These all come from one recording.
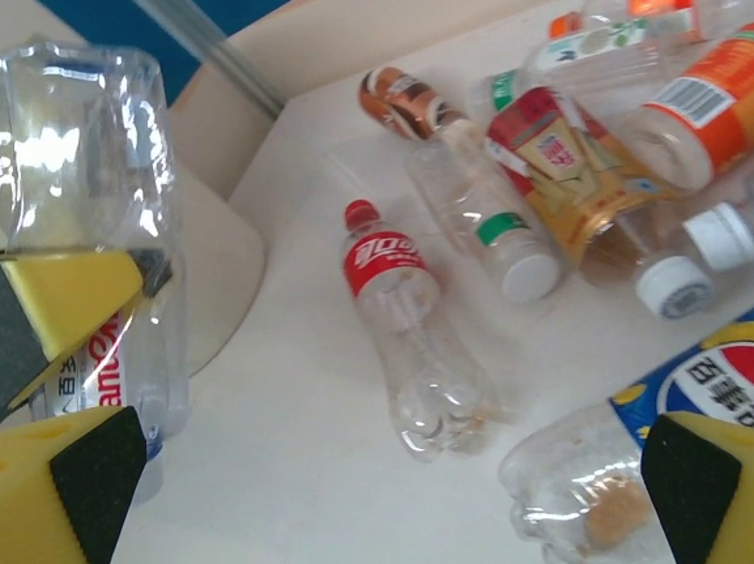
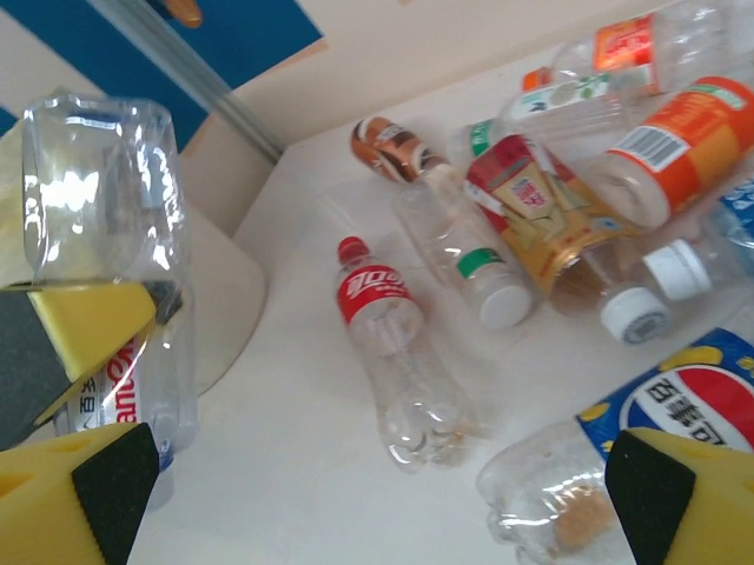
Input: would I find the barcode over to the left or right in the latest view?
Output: right
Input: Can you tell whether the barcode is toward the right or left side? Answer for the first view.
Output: right
